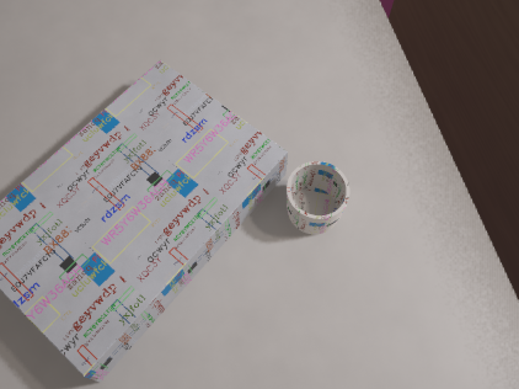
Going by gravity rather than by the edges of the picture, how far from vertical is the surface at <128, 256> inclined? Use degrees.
90
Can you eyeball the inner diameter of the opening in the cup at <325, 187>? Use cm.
4.9
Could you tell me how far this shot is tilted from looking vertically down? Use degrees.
23
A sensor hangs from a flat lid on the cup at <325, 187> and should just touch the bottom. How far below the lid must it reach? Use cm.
4.6
